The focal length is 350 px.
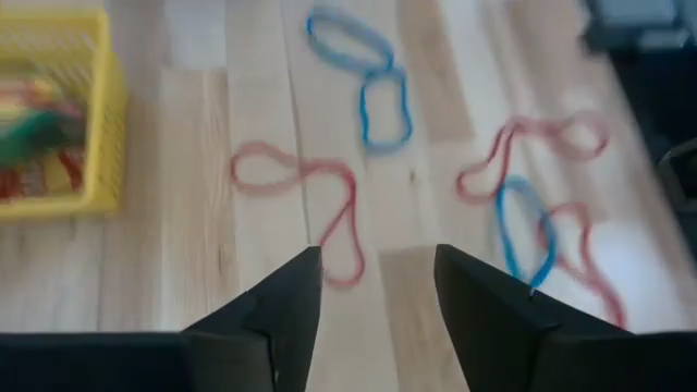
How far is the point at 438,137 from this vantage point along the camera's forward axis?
260mm

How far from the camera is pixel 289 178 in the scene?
0.235 metres

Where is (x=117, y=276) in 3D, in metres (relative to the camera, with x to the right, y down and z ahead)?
(-0.136, 0.044, 0.203)

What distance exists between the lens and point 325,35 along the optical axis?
0.274 metres

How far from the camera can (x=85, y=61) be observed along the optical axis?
21.1cm

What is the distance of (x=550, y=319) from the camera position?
0.062 metres

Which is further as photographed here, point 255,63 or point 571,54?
point 571,54

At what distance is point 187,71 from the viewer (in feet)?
0.815

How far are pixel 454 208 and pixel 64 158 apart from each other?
0.809ft

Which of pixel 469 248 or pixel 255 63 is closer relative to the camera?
pixel 469 248

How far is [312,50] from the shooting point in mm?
268

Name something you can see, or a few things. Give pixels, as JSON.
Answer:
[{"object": "red rubber band", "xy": [351, 200]}]

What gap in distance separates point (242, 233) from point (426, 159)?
13.6cm

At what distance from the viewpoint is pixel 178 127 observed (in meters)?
0.235

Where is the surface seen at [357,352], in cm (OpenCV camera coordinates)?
(0.4, 9.1, 20.8)

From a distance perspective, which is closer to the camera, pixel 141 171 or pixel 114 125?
pixel 114 125

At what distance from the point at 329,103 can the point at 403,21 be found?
0.102m

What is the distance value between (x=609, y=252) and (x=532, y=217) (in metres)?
0.062
